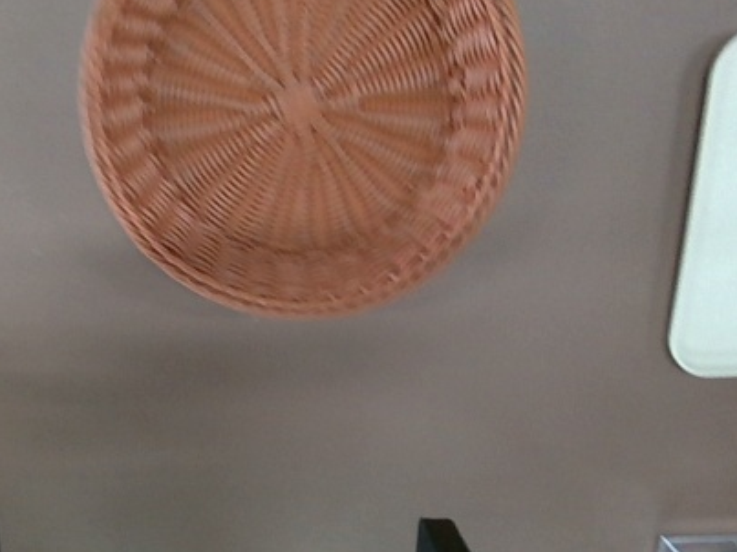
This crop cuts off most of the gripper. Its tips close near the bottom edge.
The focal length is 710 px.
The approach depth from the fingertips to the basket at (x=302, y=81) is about 36.6 centimetres.
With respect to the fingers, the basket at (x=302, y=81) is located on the right.
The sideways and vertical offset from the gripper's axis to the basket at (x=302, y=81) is 4.0 centimetres right and 15.0 centimetres up.
